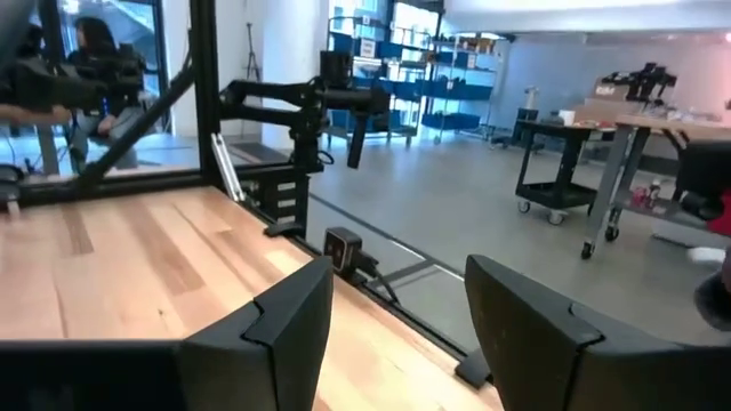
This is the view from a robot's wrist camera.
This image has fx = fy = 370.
(1) Looking at this photo, what's the depth of the surface at (x=102, y=380)? (in cm) Leave out the unit.
Solution: 3.5
(2) Looking at this photo, what's the depth of the surface at (x=200, y=69)? (in cm) Leave out the unit.
Solution: 69.0
(3) Looking at this photo, what's the depth of the surface at (x=111, y=155)? (in cm) Leave out the unit.
Solution: 63.9
(4) Looking at this photo, what's the depth of the surface at (x=171, y=204)? (in cm) Leave out the unit.
Solution: 65.2
(5) Looking at this photo, what's the depth of the surface at (x=199, y=268)? (in cm) Leave out the unit.
Solution: 46.1
(6) Looking at this photo, what's the depth of the surface at (x=184, y=250)? (in cm) Leave out the unit.
Solution: 50.2
(7) depth from camera for the surface at (x=166, y=332)
(in cm) Leave out the unit.
Solution: 35.0
